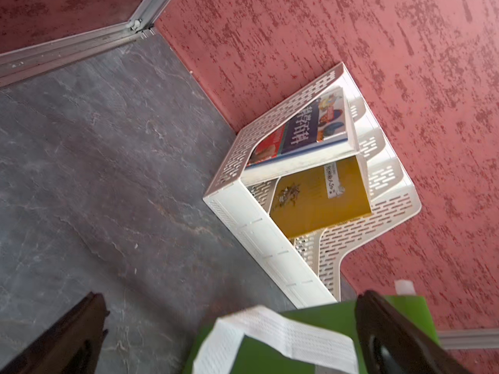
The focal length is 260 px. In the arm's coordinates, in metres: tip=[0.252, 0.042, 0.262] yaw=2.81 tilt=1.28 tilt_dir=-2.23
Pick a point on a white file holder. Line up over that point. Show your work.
White file holder: pixel (264, 232)
Going straight down, the gripper lands at: (23, 345)
Error right in the image ≈ 0.284 m
Error up in the image ≈ 0.167 m
Image right, in the arm's axes = (cos(yaw), sin(yaw)) = (cos(2.81), sin(2.81)) = (-0.946, 0.326)
Image up, in the arm's axes = (-sin(yaw), cos(yaw)) = (-0.326, -0.946)
Move = error right · image right + error up · image up = 0.284 · (-0.946, 0.326) + 0.167 · (-0.326, -0.946) = (-0.323, -0.065) m
New position = tip + move = (0.252, 0.042) + (-0.323, -0.065) = (-0.071, -0.023) m
Length of the move = √((-0.323)² + (-0.065)²) = 0.329 m
Lined up already (within 0.02 m)? 0.329 ≥ 0.02, so no
